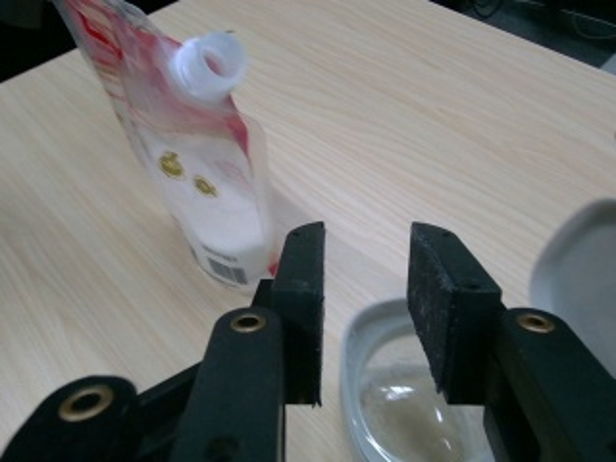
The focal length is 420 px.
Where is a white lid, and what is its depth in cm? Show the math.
Position in the image: (208, 62)
Opposite edges: (170, 68), (245, 68)
Apparent size = 245 - 170 = 75 px
Actual size ≈ 2.7 cm
Depth = focal length · actual size / apparent size = 420 · 2.7 / 75 = 15.1 cm
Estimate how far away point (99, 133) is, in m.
0.402
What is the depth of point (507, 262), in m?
0.312
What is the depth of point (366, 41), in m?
0.480
